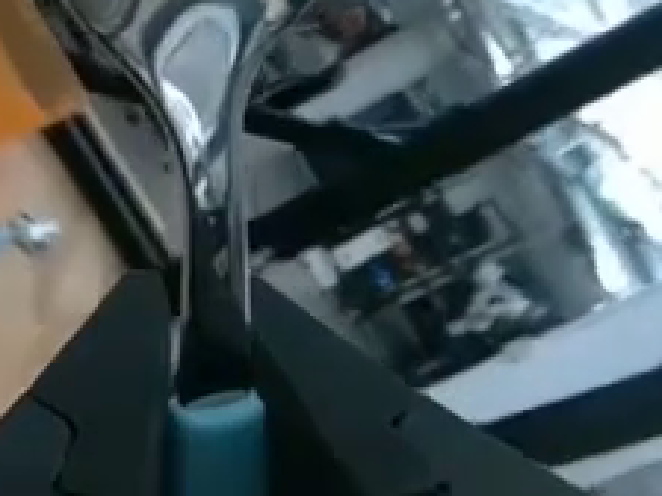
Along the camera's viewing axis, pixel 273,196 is 78.4 cm out.
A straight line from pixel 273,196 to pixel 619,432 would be 36.1 cm long.
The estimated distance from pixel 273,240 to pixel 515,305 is 384.0 cm.
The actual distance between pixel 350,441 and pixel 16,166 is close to 61.4 cm.
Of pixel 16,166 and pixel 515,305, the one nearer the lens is pixel 16,166.
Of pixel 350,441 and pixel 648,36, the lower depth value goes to pixel 350,441.
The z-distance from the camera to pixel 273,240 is 78.8 cm.
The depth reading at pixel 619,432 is 90.1 cm.
